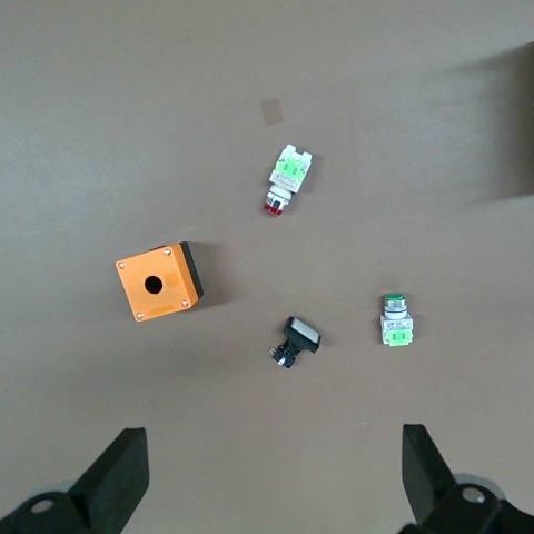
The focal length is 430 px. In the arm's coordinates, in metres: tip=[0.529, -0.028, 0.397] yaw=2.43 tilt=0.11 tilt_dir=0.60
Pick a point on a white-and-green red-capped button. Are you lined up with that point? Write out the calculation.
White-and-green red-capped button: pixel (287, 178)
Where the gripper would land: (305, 260)
Error right in the image ≈ -0.019 m
Error up in the image ≈ 0.104 m
Image right, in the arm's axes = (cos(yaw), sin(yaw)) = (cos(2.43), sin(2.43)) = (-0.757, 0.653)
Image up, in the arm's axes = (-sin(yaw), cos(yaw)) = (-0.653, -0.757)
Move = error right * image right + error up * image up = -0.019 * (-0.757, 0.653) + 0.104 * (-0.653, -0.757) = (-0.054, -0.091) m
Goal = tip + move = (0.529, -0.028) + (-0.054, -0.091) = (0.475, -0.119) m
Distance to move = sqrt((-0.054)^2 + (-0.091)^2) = 0.106 m
Lined up (within 0.02 m)? 0.106 >= 0.02, so no
